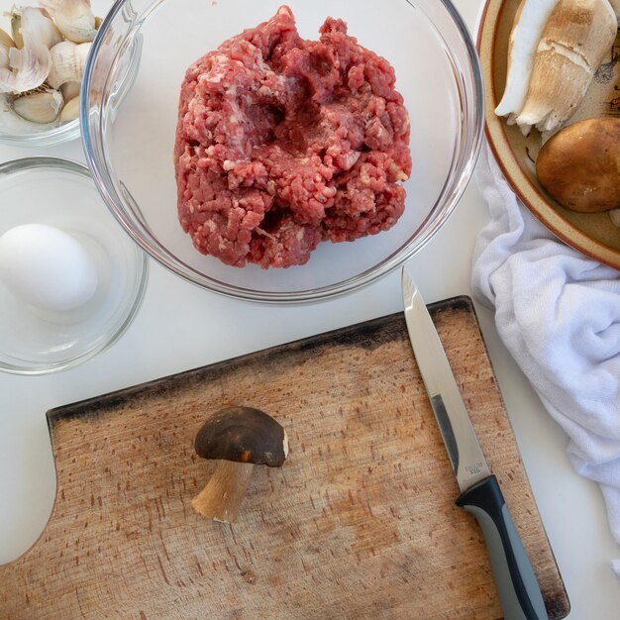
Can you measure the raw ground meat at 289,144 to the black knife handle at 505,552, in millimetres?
255 millimetres
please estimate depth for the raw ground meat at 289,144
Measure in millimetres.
483 millimetres
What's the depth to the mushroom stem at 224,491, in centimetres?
52.0 centimetres
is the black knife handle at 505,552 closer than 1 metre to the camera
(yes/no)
Yes
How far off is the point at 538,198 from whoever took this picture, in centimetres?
54.0 centimetres
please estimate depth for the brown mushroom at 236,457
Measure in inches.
19.6 inches
